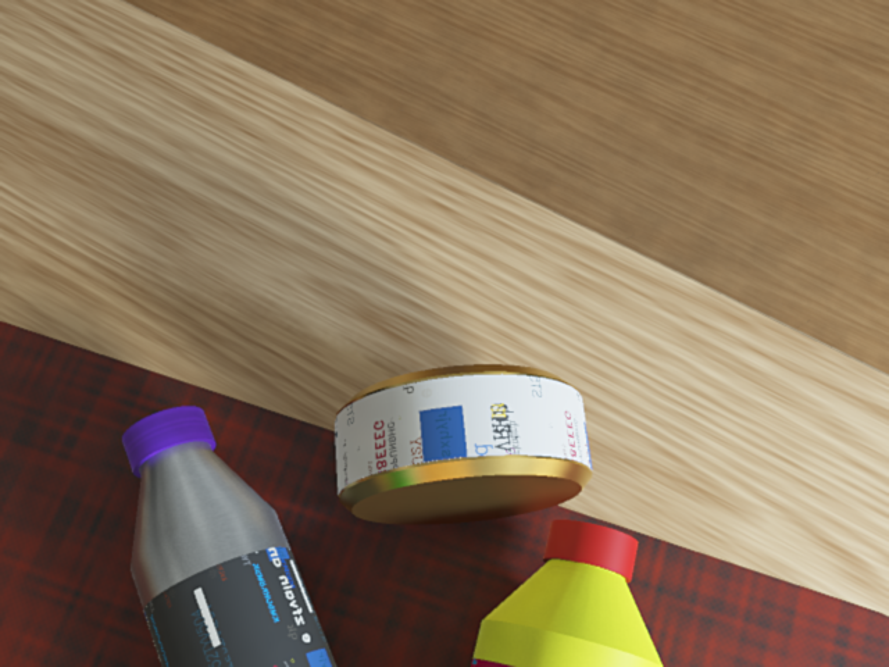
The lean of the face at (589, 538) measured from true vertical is 80°.
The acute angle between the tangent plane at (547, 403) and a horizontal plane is 40°.
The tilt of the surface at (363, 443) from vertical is 42°.
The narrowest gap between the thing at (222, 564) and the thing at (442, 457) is 0.024 m.
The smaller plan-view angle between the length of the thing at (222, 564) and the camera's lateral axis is 65°.
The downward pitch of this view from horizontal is 69°.
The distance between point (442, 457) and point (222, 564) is 0.082 m.
